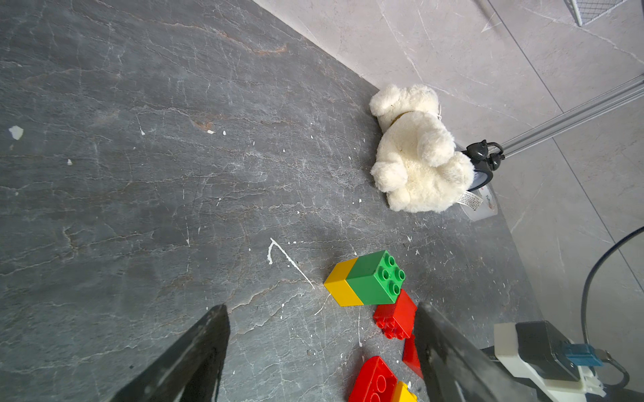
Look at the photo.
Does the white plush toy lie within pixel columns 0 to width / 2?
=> No
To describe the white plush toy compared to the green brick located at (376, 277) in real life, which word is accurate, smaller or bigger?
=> Bigger
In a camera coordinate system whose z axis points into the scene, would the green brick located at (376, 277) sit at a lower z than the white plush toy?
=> Yes
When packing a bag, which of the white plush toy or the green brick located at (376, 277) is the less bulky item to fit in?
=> The green brick
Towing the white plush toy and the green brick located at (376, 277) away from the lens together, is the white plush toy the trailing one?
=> No
